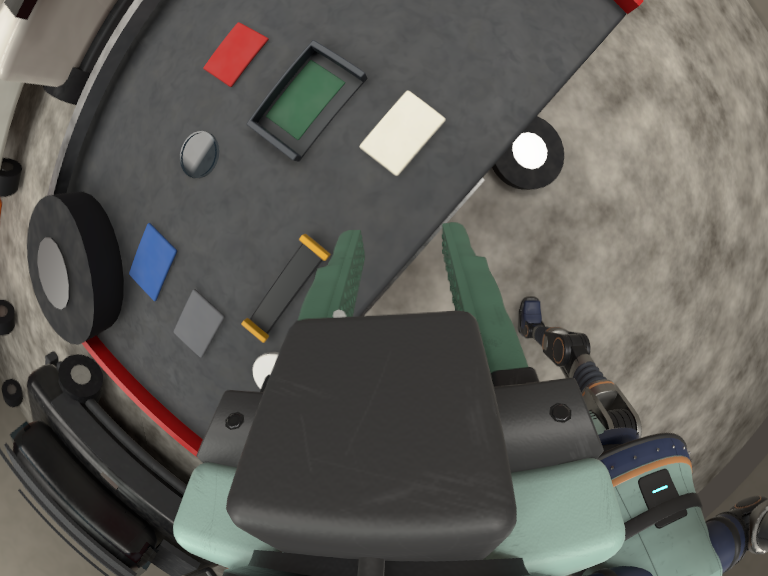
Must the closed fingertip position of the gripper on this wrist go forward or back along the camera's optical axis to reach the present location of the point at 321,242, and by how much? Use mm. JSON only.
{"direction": "forward", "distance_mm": 307}

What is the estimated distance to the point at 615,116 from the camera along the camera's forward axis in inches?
43.66

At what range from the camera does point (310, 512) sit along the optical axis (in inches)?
1.03

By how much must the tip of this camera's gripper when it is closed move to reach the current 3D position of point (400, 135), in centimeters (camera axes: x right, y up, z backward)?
(1.3, 18.5, -24.6)

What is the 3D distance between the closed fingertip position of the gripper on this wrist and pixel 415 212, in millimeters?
297

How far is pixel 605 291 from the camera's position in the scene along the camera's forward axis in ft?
4.457

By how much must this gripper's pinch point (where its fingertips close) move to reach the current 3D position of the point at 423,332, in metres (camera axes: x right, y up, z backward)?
(-0.004, -0.031, 0.120)

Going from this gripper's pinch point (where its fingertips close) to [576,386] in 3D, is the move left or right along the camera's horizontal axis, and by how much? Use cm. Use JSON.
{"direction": "right", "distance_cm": 3.1}

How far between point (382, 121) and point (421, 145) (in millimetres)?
64

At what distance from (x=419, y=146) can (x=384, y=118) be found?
6.3 cm

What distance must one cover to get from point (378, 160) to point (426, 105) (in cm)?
10.5

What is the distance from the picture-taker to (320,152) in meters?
0.435

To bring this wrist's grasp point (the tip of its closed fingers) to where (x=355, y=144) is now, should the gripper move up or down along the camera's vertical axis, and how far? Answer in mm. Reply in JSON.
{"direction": "up", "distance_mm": 179}

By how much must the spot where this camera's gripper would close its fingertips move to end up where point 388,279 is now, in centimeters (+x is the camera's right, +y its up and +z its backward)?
(-0.3, -1.2, -31.6)

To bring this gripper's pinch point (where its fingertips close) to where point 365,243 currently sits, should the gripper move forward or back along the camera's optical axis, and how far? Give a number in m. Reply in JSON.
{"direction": "forward", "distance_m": 0.302}

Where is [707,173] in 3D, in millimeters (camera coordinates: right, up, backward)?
(1836, 650, -1094)

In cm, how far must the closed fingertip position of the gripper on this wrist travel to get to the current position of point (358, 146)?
31.9

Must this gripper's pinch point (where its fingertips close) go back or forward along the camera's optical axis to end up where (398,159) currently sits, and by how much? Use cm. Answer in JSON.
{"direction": "forward", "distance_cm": 25.6}

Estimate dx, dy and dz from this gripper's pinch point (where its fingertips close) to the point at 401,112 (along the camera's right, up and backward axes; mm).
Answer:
(15, 218, -236)

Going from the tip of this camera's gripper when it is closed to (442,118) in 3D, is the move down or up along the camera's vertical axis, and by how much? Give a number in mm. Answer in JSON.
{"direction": "up", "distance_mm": 209}
